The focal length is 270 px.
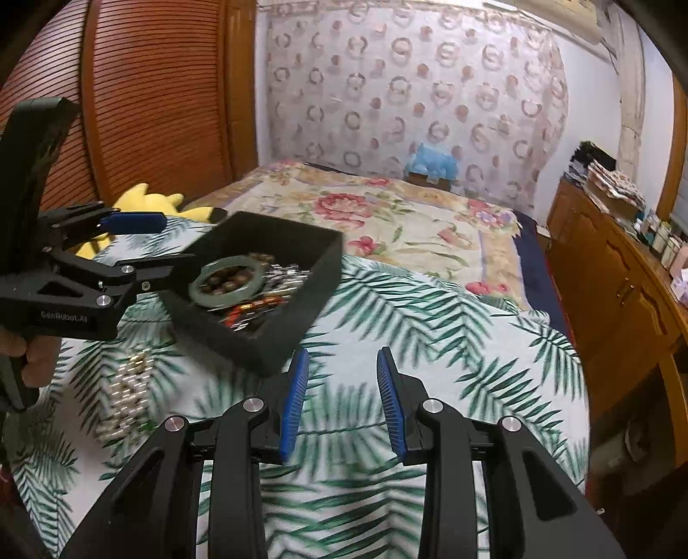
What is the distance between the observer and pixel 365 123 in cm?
168.6

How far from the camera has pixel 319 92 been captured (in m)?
1.616

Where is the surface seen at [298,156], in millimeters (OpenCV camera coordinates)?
(-385, -1145, 2044)

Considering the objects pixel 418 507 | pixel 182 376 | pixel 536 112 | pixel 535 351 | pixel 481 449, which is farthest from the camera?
pixel 536 112

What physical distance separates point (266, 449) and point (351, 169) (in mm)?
2154

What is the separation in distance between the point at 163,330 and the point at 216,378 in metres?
0.087

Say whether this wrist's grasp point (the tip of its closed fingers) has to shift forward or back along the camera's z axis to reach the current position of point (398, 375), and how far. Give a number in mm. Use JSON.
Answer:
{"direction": "back", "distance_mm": 32}

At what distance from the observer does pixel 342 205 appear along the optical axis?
106.1 cm

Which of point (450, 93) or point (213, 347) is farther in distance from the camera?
point (450, 93)

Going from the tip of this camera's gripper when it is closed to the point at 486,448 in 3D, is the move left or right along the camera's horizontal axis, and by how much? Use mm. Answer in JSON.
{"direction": "right", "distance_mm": 44}

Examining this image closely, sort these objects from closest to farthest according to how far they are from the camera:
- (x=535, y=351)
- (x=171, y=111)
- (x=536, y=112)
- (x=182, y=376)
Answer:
(x=182, y=376), (x=535, y=351), (x=171, y=111), (x=536, y=112)

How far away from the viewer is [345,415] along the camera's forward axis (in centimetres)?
16.7

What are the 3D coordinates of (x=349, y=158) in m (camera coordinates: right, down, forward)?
(0.049, -1.041, 1.910)

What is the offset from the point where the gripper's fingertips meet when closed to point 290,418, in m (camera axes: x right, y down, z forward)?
(-0.018, 0.005, -0.052)

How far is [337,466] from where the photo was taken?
14.0cm

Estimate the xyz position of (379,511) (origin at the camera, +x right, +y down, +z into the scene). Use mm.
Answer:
(22, 133, 117)

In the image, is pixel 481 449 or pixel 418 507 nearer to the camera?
pixel 481 449

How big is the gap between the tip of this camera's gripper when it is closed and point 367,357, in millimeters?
76

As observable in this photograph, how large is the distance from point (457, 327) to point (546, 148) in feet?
6.422

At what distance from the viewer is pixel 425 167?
1.682 meters

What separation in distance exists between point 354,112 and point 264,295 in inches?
77.25

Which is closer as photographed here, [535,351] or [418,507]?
[418,507]

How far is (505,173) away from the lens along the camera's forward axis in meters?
1.499

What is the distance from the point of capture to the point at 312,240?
9.49 inches

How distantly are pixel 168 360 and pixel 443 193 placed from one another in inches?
51.53

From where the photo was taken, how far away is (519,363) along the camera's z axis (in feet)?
0.630

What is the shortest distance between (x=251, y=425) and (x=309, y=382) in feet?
0.389
